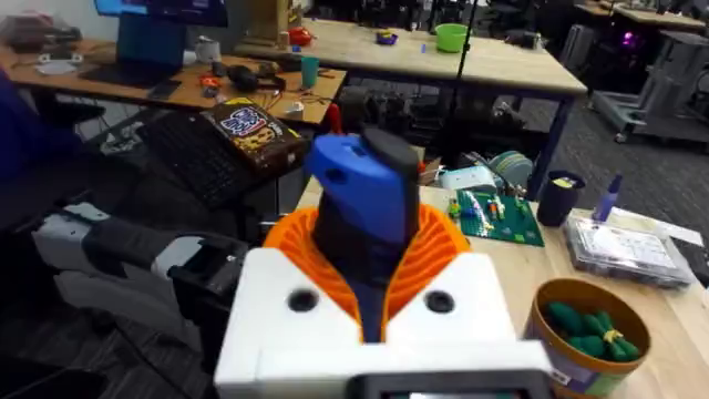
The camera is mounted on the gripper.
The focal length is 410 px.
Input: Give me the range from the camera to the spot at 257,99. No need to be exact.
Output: 154 cm
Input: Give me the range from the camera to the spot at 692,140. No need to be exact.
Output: 353 cm
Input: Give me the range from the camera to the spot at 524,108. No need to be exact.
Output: 407 cm
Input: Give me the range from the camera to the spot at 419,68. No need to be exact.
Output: 215 cm
